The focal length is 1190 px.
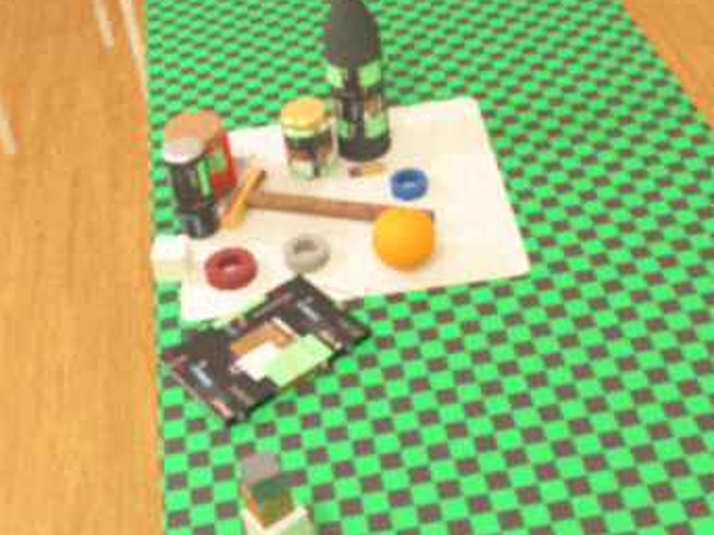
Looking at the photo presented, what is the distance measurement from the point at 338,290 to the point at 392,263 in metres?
0.074

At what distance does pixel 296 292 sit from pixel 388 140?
31.9 cm

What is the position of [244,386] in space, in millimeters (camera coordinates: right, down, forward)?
(-125, 132, 1322)

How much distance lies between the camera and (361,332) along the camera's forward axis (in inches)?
53.92

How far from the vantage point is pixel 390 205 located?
1.528m

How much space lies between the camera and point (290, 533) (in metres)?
1.109

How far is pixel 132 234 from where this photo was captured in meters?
2.651

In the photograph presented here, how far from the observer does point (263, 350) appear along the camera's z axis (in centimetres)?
136.2

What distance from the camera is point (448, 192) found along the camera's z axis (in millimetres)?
1575

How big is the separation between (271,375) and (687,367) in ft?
1.479

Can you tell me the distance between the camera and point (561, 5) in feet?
6.302

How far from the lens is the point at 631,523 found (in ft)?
3.772

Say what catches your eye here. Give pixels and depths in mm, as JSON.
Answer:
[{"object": "bottle", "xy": [354, 67], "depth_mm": 1548}, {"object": "jar", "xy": [309, 138], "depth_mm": 1578}]

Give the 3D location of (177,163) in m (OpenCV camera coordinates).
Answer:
(-0.222, -0.129, 1.467)
